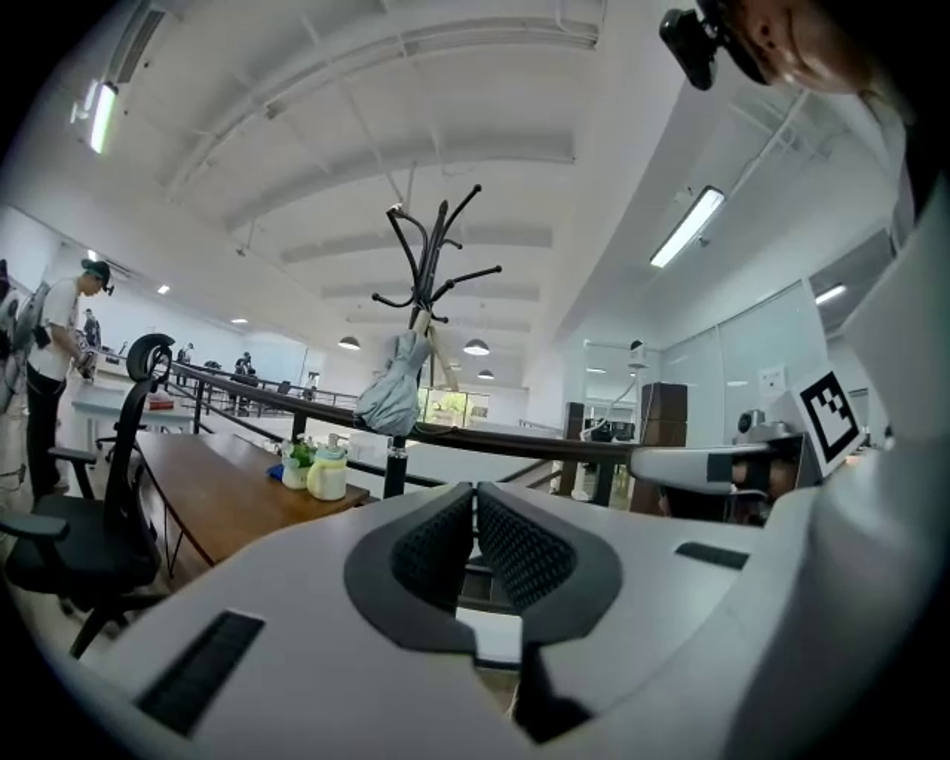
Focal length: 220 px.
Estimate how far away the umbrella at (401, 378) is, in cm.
43.6
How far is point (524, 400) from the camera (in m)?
4.910
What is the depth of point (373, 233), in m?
3.016
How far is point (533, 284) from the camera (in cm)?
389.9
